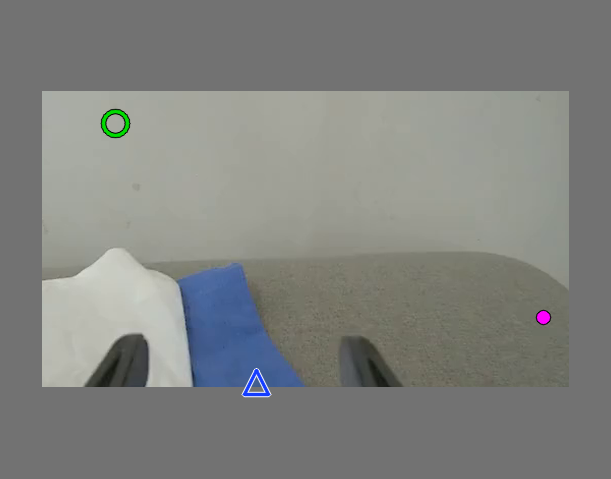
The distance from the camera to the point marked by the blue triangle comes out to 31.2 centimeters.
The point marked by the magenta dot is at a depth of 43.9 centimeters.
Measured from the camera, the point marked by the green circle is 54.8 centimeters away.
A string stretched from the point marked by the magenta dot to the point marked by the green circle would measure 46.6 centimeters.
